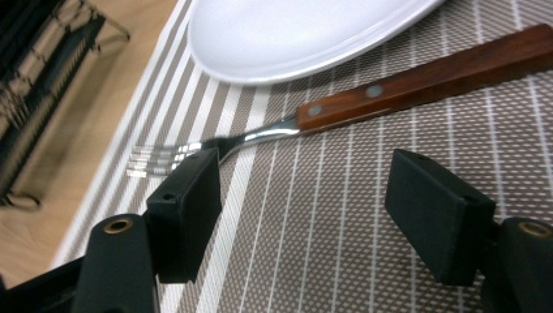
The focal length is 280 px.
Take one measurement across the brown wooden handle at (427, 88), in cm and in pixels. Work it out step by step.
Real span: about 1.5 cm
Opposite edges: (421, 66), (431, 101)
Span in the image = sqrt((431 - 421)^2 + (101 - 66)^2) = 36 px
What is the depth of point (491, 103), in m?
0.10
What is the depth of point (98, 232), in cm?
6.3
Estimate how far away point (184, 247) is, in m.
0.07
